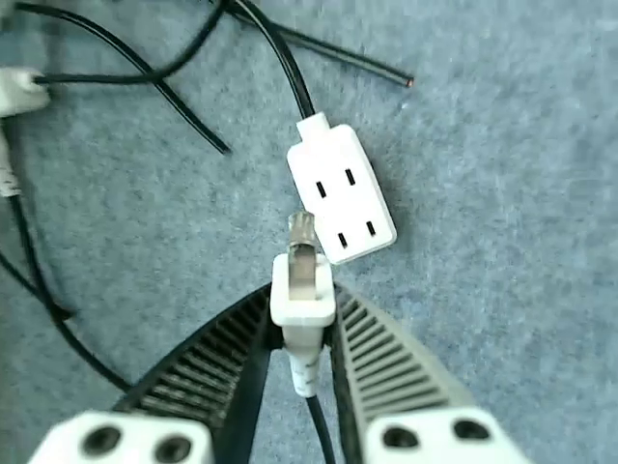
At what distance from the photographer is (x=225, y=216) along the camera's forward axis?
210 mm

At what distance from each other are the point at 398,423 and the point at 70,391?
0.251m

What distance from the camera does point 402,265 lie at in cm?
19.2

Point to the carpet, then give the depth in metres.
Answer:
(502, 291), 0.184 metres

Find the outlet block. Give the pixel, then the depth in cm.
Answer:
(343,198), 16.9 cm

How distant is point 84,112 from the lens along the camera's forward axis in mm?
217

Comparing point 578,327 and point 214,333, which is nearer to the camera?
point 214,333

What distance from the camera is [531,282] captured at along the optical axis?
181 millimetres

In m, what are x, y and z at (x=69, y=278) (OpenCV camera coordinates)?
(-0.134, 0.026, 0.244)

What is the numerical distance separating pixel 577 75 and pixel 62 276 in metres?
0.264

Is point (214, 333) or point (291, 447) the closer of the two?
point (214, 333)

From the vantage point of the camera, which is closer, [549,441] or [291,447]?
[549,441]

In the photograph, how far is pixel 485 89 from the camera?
168mm

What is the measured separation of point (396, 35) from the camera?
17.2cm

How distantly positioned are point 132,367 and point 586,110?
0.817 feet

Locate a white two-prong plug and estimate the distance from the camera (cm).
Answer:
(301,291), 11.2 cm

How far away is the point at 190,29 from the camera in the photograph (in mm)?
192

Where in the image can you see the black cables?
(281, 58)

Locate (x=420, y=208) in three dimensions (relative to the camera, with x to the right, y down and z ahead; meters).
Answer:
(0.047, -0.010, 0.185)

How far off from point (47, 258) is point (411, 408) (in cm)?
23.2

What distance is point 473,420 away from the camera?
7.6 cm
